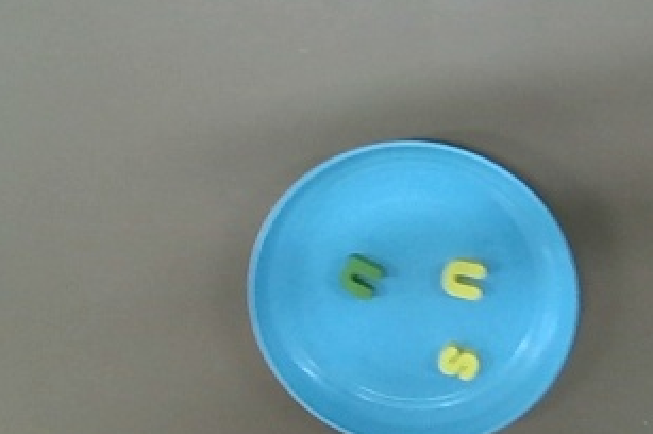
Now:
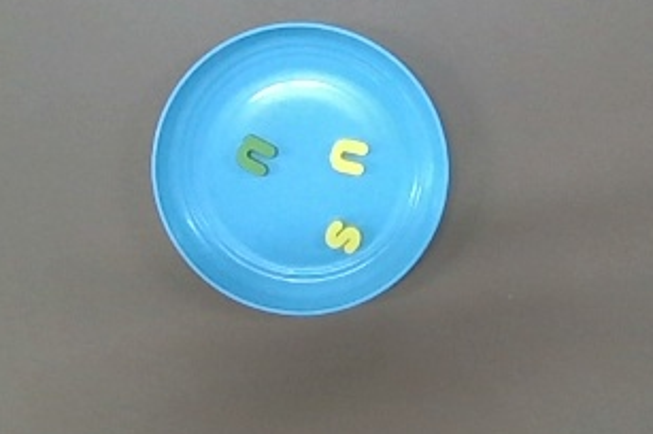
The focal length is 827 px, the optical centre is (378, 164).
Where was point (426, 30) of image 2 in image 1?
[552, 140]
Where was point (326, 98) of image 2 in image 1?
[442, 215]
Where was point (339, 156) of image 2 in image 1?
[453, 279]
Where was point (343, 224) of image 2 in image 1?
[458, 350]
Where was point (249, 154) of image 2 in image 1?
[354, 277]
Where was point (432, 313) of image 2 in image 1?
out of view
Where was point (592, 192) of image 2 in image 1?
out of view
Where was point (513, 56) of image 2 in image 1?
out of view
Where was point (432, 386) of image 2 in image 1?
out of view
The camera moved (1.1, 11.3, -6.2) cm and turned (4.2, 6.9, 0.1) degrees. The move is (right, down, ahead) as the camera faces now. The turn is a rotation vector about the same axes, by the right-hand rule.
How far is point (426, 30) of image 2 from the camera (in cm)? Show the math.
Same point in image 1: (552, 140)
Lens distortion: small
Without the rotation = (552, 140) rotated by (-4.2, -6.9, -0.1) degrees = (450, 200)
Disparity in y = 200 - 30 = 170 px
Pixels from centre = 200 - 164 = 36 px
Depth = (focal length * move down - pixels from centre * move ahead) / disparity = (827 * 11.3 - 36 * (-6.2)) / 170 = (9345.1 - (-223.2)) / 170 = 9568.3 / 170 = 56.3 cm
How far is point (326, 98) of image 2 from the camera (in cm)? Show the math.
Same point in image 1: (442, 215)
Lens distortion: small
Without the rotation = (442, 215) rotated by (-4.2, -6.9, -0.1) degrees = (342, 276)
Disparity in y = 276 - 98 = 178 px
Pixels from centre = 276 - 164 = 112 px
Depth = (focal length * move down - pixels from centre * move ahead) / disparity = (827 * 11.3 - 112 * (-6.2)) / 178 = (9345.1 - (-694.4)) / 178 = 10039.5 / 178 = 56.4 cm
